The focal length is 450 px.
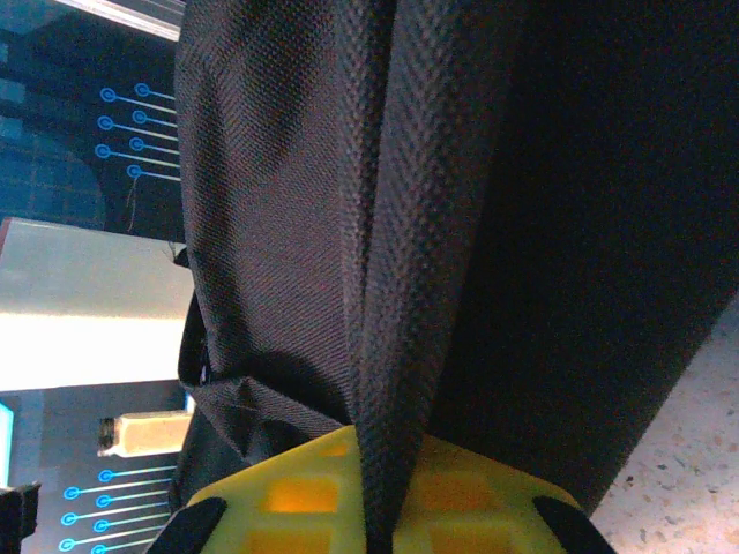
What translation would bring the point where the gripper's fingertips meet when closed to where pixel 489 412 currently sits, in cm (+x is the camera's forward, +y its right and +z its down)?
(1.5, 2.7, -0.3)

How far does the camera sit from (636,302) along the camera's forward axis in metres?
0.099

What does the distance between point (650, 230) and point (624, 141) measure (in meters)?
0.020

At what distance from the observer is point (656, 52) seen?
0.086 m

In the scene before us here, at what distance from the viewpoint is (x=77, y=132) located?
58.4cm

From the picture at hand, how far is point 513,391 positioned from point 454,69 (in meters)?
0.078

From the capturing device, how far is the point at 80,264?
416mm

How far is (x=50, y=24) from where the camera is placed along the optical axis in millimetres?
556

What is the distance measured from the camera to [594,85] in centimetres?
9.1

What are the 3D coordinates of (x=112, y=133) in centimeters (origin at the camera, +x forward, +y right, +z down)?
(60.4, -34.9, -20.0)

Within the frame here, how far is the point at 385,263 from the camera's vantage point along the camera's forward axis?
0.201 ft

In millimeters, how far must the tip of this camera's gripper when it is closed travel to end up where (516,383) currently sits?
37

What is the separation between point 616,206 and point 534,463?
0.063 meters

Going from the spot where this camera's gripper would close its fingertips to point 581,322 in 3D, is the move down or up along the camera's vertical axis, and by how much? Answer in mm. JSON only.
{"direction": "up", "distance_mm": 25}

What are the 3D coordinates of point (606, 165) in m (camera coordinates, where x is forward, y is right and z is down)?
(0.094, 0.049, -0.024)

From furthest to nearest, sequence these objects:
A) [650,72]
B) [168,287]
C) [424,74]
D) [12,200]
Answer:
[12,200] > [168,287] > [650,72] > [424,74]

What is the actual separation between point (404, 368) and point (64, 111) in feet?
2.258

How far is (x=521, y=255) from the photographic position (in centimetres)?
10.1

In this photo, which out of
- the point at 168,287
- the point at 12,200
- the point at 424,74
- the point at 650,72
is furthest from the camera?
the point at 12,200

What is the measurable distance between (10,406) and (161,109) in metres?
0.439

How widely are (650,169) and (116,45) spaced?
0.702 m

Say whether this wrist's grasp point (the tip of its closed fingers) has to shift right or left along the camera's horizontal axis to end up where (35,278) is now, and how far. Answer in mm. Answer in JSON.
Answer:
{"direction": "left", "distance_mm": 293}

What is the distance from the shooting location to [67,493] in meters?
0.615

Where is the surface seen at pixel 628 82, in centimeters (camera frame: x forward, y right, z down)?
(8.9, 5.1, -4.0)

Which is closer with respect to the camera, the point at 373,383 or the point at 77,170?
the point at 373,383

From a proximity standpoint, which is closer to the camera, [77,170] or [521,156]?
[521,156]
